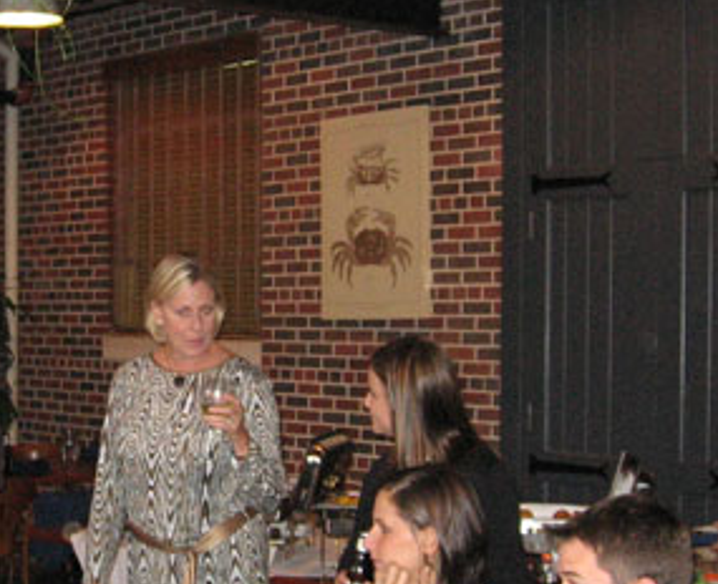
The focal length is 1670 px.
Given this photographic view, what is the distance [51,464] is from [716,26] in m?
4.49

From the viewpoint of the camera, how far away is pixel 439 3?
8430 millimetres

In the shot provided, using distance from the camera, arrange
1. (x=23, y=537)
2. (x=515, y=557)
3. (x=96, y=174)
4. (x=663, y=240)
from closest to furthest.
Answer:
1. (x=515, y=557)
2. (x=663, y=240)
3. (x=23, y=537)
4. (x=96, y=174)

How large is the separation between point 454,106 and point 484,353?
1.24 meters

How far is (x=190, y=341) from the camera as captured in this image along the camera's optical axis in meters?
4.39

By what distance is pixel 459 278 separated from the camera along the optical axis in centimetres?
834

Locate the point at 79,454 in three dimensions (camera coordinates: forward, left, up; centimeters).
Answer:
(957, 162, -94)

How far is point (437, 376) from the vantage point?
4.12 meters

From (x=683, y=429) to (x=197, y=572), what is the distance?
3519 mm

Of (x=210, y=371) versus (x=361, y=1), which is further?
(x=361, y=1)

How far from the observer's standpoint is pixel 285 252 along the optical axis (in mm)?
9427

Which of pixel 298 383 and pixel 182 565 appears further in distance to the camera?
pixel 298 383

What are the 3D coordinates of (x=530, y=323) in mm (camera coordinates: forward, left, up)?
(8023, -811, -151)

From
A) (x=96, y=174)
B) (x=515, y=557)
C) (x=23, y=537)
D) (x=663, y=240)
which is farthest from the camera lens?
(x=96, y=174)

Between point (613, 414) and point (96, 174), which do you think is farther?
point (96, 174)

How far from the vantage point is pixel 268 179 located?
9573 millimetres

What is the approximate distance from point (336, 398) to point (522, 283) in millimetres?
1497

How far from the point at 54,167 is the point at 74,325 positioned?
1141mm

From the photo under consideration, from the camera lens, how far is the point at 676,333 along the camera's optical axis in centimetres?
739

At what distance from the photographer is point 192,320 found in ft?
14.3

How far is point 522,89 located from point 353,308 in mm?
1590

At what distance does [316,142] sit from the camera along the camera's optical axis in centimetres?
923

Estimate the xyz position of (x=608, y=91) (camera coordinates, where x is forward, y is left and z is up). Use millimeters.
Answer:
(7700, -1125, 905)
